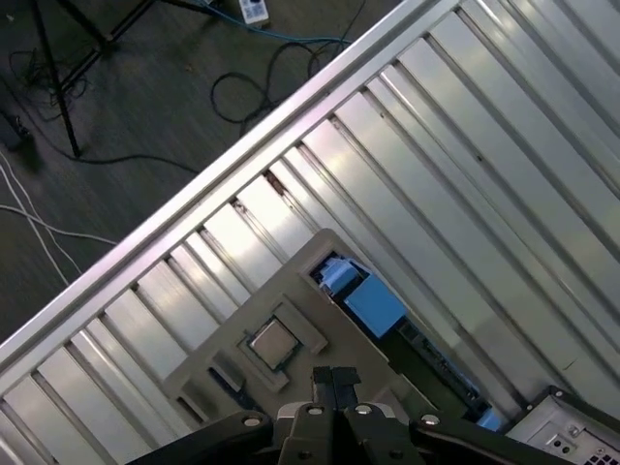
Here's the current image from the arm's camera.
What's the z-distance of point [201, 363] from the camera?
0.341 m.
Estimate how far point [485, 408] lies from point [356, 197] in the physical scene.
0.210 m.
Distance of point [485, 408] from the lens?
0.196 m.
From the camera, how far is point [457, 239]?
0.357 m.
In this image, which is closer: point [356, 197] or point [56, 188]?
Point [356, 197].
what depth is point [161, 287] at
0.352 m.
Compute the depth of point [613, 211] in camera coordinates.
0.360 m.
